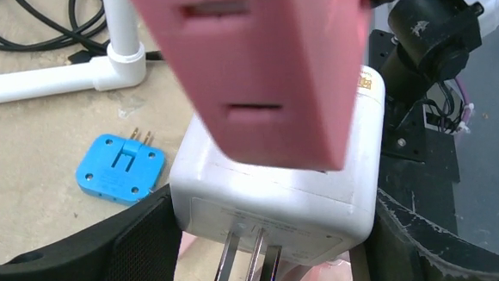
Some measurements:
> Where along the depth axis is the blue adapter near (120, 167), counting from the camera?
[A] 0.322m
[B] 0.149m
[A]
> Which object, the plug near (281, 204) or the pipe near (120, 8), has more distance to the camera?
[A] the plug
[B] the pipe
[B]
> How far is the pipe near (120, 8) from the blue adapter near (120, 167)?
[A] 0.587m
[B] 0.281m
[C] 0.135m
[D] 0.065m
[C]
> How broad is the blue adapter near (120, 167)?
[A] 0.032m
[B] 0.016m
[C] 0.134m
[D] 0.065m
[D]
